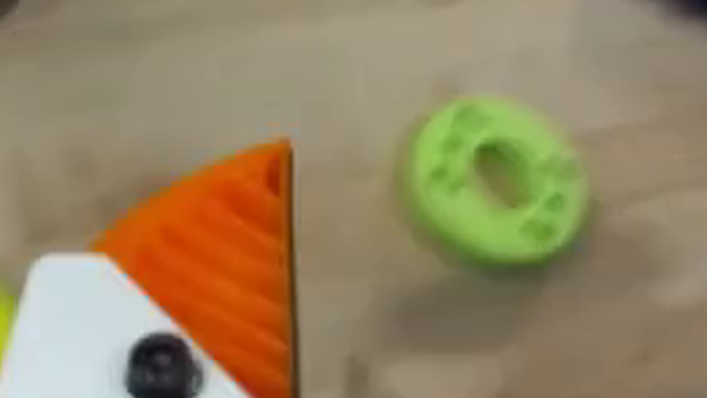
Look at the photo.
[request] depth of pixel (4,14)
Use millimetres. Roughly is fine.
[reply] 449mm.
[request] What depth would a depth sensor at the camera report for pixel (548,44)? Use millimetres. Roughly is fine.
[reply] 561mm.
[request] Tell me how far into the scene pixel (172,14) sits, measured from the camera. Use millimetres. Roughly is fine.
[reply] 482mm.
[request] Estimate how far from the lens pixel (394,79) is. Use millimetres. Roughly is fine.
[reply] 514mm.
[request] Need the farther of pixel (662,204) and pixel (142,150) from the camera.
[reply] Pixel (662,204).
[request] Would you say pixel (334,36) lies more than 200mm from where the camera is? Write 1 for yes and 0 for no.
[reply] 1
[request] distance pixel (334,36) and pixel (142,150)
Use millimetres. Roughly is fine.
[reply] 125mm.
[request] Work out how far pixel (662,204) is from pixel (548,44). Use millimetres. Roughly is fine.
[reply] 107mm.
